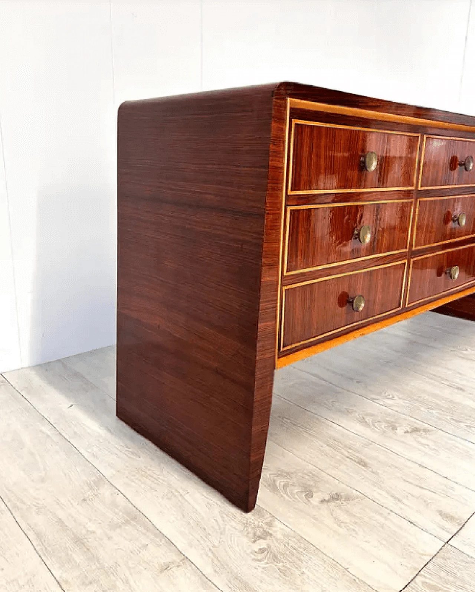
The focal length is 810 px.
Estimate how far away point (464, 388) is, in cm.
221.3
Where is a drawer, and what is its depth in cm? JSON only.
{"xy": [348, 159], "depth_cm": 167.6}
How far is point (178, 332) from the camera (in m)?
1.736
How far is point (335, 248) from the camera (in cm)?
170.8
